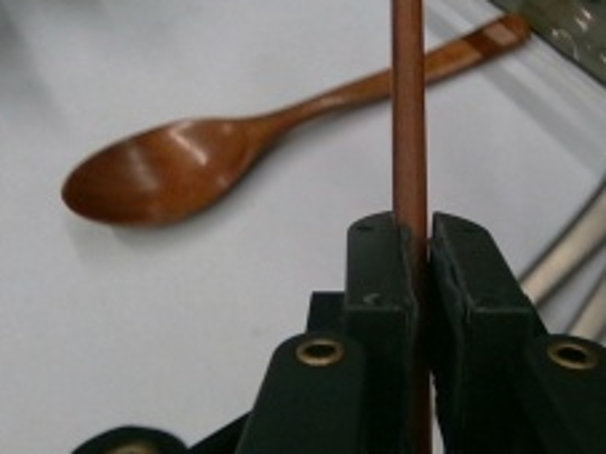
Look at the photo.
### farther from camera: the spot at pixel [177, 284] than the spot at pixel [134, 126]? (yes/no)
No

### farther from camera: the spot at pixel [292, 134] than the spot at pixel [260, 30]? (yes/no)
No

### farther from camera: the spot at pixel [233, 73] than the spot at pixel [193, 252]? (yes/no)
Yes

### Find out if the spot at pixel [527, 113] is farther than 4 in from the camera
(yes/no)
Yes

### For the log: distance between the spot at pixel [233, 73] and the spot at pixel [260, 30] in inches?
1.1 in

